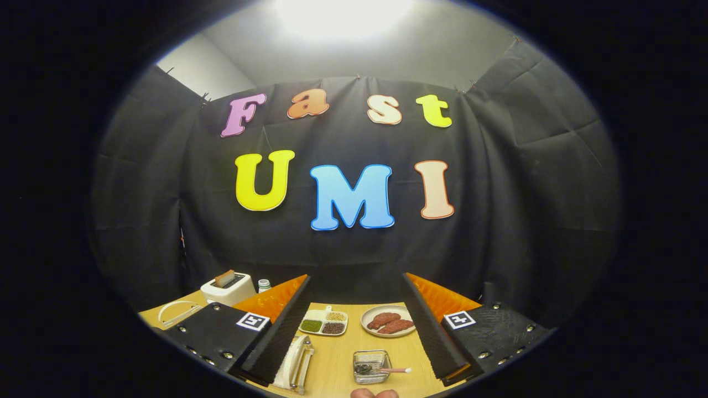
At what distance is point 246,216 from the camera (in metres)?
0.699

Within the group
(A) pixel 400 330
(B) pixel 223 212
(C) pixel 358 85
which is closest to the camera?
(A) pixel 400 330

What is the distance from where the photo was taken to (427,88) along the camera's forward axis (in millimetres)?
795

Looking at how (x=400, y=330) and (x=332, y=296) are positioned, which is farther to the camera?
(x=332, y=296)

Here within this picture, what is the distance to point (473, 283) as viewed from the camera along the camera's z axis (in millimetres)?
699

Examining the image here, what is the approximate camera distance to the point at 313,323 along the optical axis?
0.469m

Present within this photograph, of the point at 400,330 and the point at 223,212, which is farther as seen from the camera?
the point at 223,212

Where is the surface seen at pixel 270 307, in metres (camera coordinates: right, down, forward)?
(-0.053, 0.069, 0.082)

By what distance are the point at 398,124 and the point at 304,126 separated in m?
0.441

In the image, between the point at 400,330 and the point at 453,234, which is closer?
the point at 400,330

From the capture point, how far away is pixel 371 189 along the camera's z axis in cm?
74.1

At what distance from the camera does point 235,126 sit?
706mm

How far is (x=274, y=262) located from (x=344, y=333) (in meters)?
0.450

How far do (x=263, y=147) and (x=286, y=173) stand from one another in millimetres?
201

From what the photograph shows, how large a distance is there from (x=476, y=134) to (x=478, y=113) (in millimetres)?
183

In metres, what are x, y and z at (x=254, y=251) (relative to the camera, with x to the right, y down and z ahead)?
(-0.466, 0.231, 0.694)

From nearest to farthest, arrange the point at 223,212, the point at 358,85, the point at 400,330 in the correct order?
1. the point at 400,330
2. the point at 223,212
3. the point at 358,85

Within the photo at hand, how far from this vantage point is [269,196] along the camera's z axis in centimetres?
71.1

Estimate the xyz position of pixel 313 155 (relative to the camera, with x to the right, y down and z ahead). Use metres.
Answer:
(-0.195, -0.252, 0.733)

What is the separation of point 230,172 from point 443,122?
43.72 inches

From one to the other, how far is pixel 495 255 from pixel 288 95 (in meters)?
1.390

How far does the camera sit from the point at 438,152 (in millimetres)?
769

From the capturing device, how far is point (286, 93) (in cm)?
73.7
